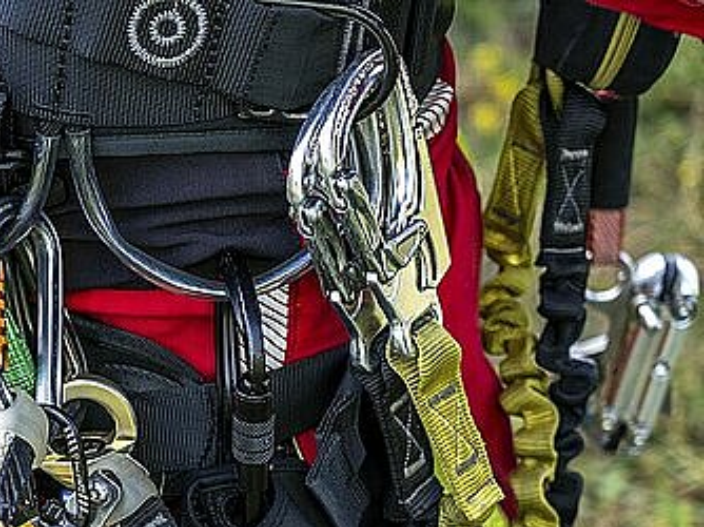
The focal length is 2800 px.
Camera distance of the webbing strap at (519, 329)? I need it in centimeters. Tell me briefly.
The webbing strap at (519, 329) sits 148.5 cm from the camera.
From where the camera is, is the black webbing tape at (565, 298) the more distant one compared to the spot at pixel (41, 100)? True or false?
True
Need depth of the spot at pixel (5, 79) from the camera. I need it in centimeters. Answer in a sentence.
The estimated depth of the spot at pixel (5, 79) from the camera is 124.7 cm.
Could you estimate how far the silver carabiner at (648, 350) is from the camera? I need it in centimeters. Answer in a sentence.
Looking through the camera, the silver carabiner at (648, 350) is about 159.2 cm away.
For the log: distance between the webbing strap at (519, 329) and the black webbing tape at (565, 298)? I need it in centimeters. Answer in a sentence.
Going straight from the webbing strap at (519, 329) to the black webbing tape at (565, 298) covers 3.4 cm.
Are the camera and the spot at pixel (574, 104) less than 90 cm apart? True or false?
False
